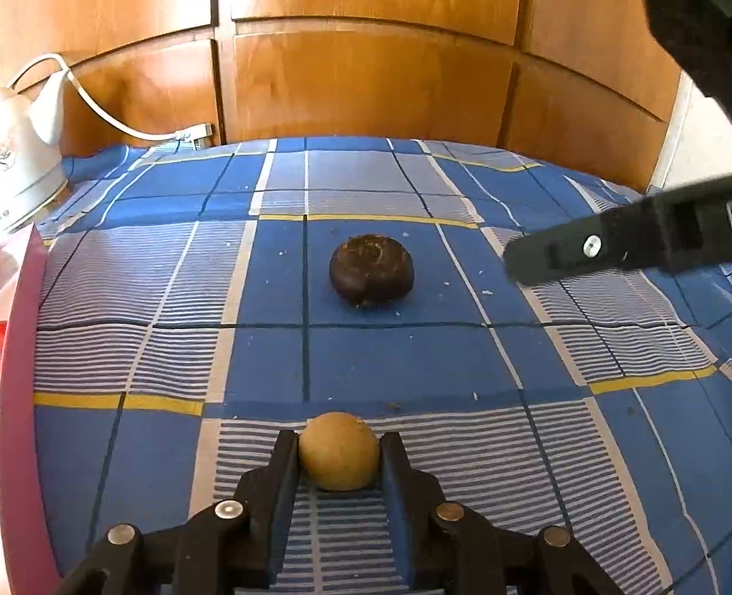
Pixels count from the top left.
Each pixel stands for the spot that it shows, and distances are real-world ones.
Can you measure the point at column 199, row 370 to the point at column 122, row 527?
8.8 centimeters

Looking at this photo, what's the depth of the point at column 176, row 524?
8.4 centimeters

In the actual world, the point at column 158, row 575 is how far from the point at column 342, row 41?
48.4 centimeters

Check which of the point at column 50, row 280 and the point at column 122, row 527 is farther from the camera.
The point at column 50, row 280

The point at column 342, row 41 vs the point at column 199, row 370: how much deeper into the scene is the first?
21.8 centimeters

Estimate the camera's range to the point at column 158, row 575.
4.8 centimeters

